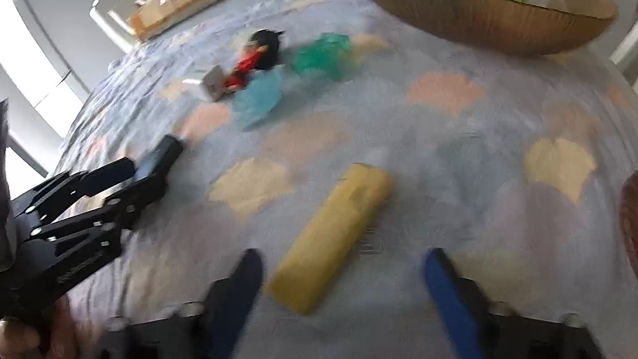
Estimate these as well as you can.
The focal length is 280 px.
**Can you tell whether the yellow bar is broader than 1 cm?**
Yes

**how far between the ribbed amber bowl at pixel x=473, y=9 and the yellow bar at pixel x=332, y=245
[cm]**
14.8 cm

